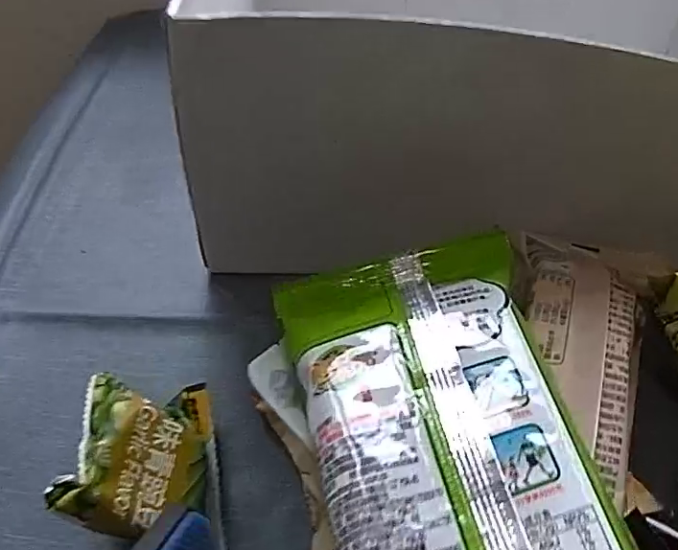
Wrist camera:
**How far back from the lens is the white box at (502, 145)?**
19.8 centimeters

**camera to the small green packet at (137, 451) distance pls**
17.3 centimeters

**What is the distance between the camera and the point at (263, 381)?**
16.5 centimeters

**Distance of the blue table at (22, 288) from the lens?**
25.2 centimeters

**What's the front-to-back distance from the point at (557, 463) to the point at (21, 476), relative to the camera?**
7.1 centimeters

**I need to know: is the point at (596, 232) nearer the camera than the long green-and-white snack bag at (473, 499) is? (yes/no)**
no

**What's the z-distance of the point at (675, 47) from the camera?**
34.4 centimeters

